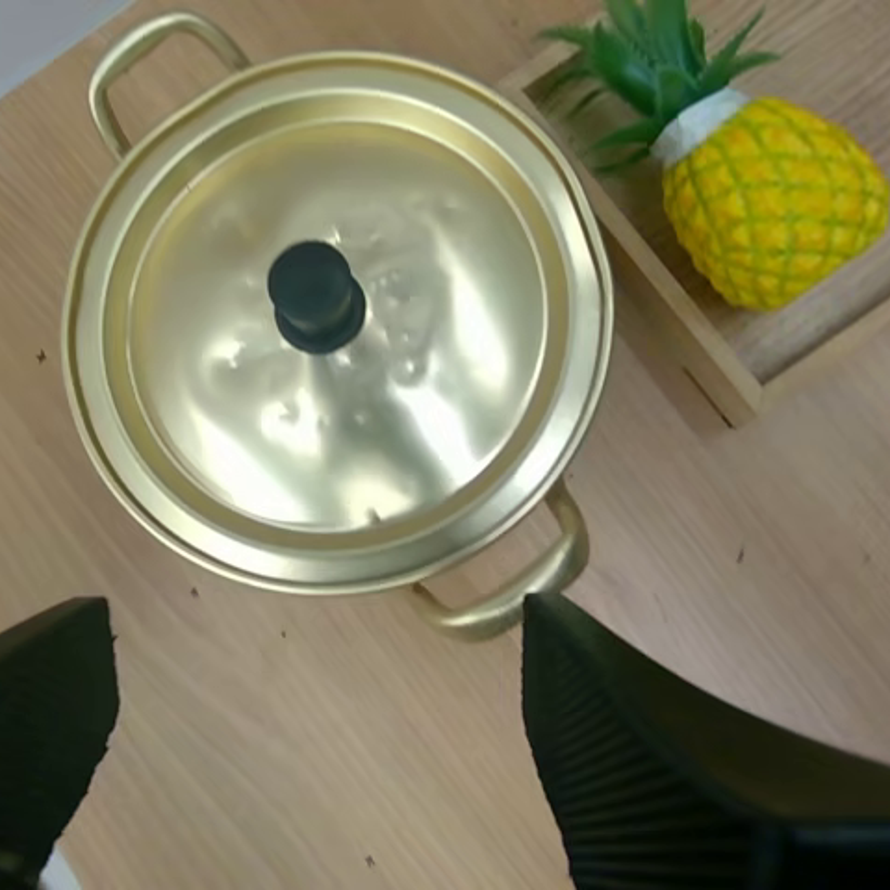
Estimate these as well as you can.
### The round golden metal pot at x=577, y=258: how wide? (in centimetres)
16.8

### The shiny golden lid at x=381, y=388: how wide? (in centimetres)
16.8

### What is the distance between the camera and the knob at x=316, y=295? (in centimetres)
19.4

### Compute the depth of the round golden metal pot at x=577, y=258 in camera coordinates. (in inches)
8.5

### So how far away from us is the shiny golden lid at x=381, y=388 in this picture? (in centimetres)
21.5

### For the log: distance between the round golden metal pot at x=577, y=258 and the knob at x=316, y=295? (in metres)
0.080

